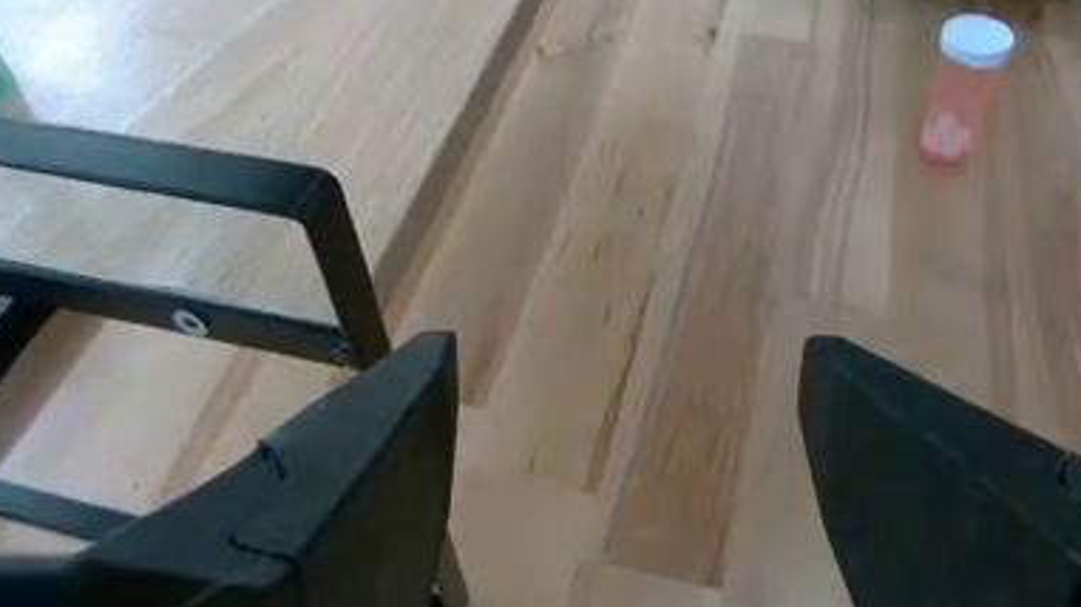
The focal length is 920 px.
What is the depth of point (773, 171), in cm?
39.6
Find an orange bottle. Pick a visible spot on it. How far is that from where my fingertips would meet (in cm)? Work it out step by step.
Where the fingertips would meet: at (647, 381), depth ≈ 11.0 cm
Orange bottle: at (974, 38), depth ≈ 35.8 cm
Ahead = object depth - fingertip depth = 35.8 - 11.0 = 24.8 cm
Right of the fingertips ≈ 15.1 cm
Down from the fingertips ≈ -9.0 cm
Distance = sqrt(ahead^2 + right^2 + down^2) = sqrt(24.8^2 + 15.1^2 + (-9.0)^2) = 30.4 cm
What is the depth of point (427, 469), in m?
0.09
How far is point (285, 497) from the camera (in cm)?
6.5
